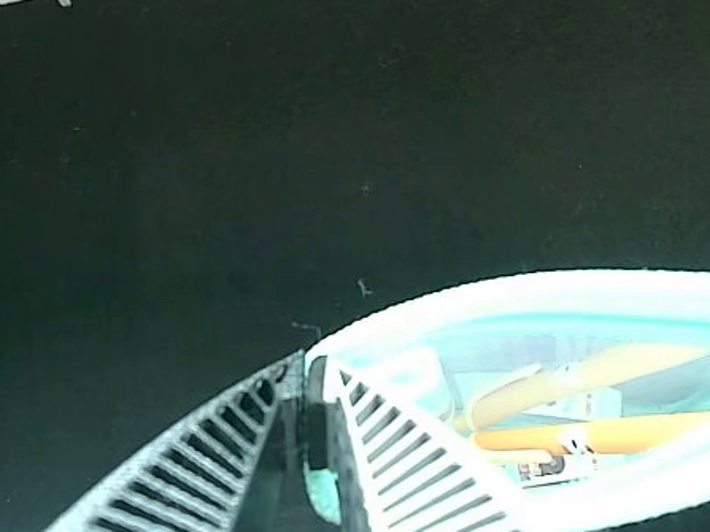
What is the distance between the camera and point 285,331? -> 27.3 centimetres
Report the depth value at point 277,77. -> 27.9 centimetres
How far is point 285,331 away from point 509,450? -> 12.2 centimetres
I'm trying to tell which is farther from the camera, point 137,23 or point 509,450. -> point 137,23
How far does point 486,67 lie from the point of view of this shot? -> 27.3 centimetres
Point 119,312 is how far from the camera? -> 27.9 centimetres
At what distance from the camera does point 102,123 appear? -> 28.4 centimetres
